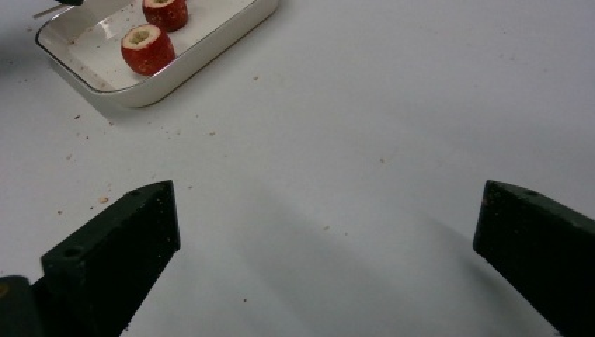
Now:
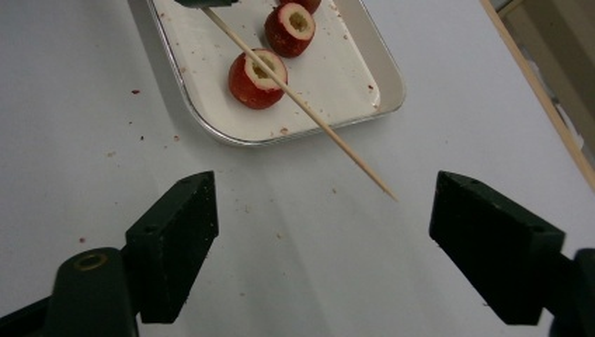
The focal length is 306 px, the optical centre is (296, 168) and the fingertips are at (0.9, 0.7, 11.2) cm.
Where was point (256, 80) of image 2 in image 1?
[134, 46]
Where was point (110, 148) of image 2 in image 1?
[67, 153]
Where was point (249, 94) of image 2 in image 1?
[139, 60]
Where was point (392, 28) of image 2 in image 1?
out of view
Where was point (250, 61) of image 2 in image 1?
[127, 39]
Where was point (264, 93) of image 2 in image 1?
[146, 50]
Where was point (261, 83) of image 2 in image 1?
[139, 45]
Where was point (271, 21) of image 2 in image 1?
[144, 13]
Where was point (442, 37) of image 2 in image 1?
out of view
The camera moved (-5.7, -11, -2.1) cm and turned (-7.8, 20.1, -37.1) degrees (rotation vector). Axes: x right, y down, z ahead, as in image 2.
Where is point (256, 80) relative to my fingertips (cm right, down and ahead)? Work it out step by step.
Same point in image 1: (134, 46)
Lens distortion: small
Corrected for the turn = (134, 46) rotated by (7.8, -20.1, 37.1) degrees = (119, -185)
Parallax in y = -185 - 80 = -265 px
Pixels from centre = -185 - 168 = -353 px
Depth = (focal length * move down - pixels from centre * move ahead) / parallax = (306 * (-11) - (-353) * (-2.1)) / (-265) = (-3366 - 741.3) / (-265) = -4107.3 / (-265) = 15.5 cm
Right of the camera = (x - centre x) * depth / focal length = (256 - 296) * 15.5 / 306 = -2.0 cm
Down from the camera = (y - centre y) * depth / focal length = (80 - 168) * 15.5 / 306 = -4.5 cm
Offset = (right, down, depth) - fingertips = (-2.0, -4.5, 15.5) - (0.9, 0.7, 11.2) = (-2.9, -5.2, 4.3) cm
Between the fingers? no
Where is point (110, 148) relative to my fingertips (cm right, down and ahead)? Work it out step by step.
Same point in image 1: (67, 153)
Lens distortion: small
Corrected for the turn = (67, 153) rotated by (7.8, -20.1, 37.1) degrees = (-75, -153)
Parallax in y = -153 - 148 = -301 px
Pixels from centre = -153 - 168 = -321 px
Depth = (focal length * move down - pixels from centre * move ahead) / parallax = (306 * (-11) - (-321) * (-2.1)) / (-301) = (-3366 - 674.1) / (-301) = -4040.1 / (-301) = 13.4 cm
Right of the camera ~ -8.3 cm
Down from the camera ~ -0.9 cm
Offset = (right, down, depth) - fingertips = (-8.3, -0.9, 13.4) - (0.9, 0.7, 11.2) = (-9.2, -1.6, 2.2) cm
Between the fingers? no
